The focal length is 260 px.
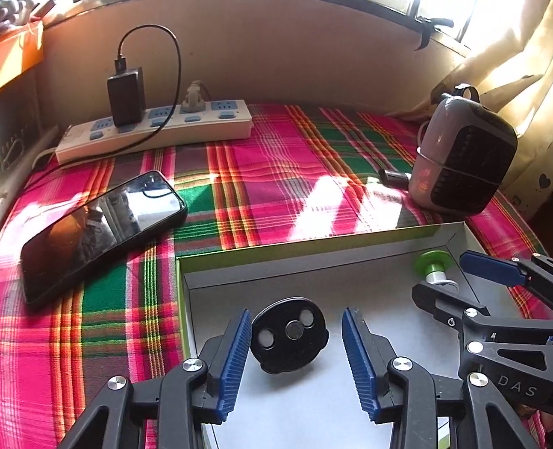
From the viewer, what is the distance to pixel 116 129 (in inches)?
10.41

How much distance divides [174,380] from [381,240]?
0.539 ft

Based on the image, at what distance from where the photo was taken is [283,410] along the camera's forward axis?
12.0 centimetres

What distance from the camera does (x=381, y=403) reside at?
2.32 inches

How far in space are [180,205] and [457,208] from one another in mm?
284

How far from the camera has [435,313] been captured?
0.434 ft

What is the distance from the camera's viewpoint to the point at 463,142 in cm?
19.5

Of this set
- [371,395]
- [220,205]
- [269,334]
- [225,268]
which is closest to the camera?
[371,395]

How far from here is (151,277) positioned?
0.557ft

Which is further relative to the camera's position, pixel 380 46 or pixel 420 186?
pixel 380 46

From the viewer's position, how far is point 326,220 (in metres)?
0.23

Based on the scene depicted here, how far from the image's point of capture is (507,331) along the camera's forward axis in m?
0.09

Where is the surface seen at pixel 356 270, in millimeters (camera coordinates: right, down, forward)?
(60, 35, 192)

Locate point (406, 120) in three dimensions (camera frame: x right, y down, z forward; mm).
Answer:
(263, -224, 471)

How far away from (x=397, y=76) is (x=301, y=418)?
54.4cm

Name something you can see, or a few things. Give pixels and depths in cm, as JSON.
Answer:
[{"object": "black phone", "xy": [99, 230], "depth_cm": 17.9}, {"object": "small grey heater", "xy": [463, 166], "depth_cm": 21.1}, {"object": "black round disc", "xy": [289, 335], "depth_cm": 13.4}, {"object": "charger", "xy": [126, 97], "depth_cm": 24.6}]

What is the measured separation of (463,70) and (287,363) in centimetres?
56.1

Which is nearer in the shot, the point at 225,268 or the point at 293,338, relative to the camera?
the point at 293,338
